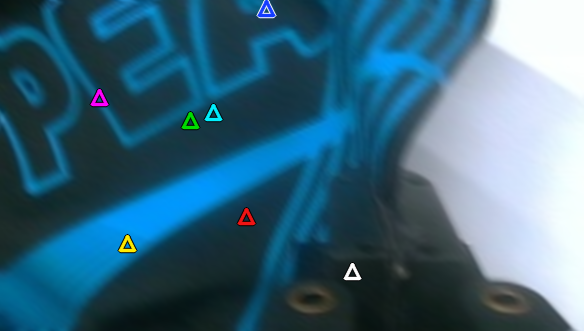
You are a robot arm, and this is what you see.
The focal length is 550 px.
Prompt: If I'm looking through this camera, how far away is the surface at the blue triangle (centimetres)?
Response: 18.1 cm

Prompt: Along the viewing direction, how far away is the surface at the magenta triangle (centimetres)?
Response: 18.8 cm

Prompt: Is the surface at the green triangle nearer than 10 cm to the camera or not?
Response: no

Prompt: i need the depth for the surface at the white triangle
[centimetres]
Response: 7.7 cm

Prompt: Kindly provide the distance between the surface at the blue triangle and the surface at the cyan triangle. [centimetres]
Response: 3.8 cm

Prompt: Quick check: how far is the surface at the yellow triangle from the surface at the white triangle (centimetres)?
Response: 10.7 cm

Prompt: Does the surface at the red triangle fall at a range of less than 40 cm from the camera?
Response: yes

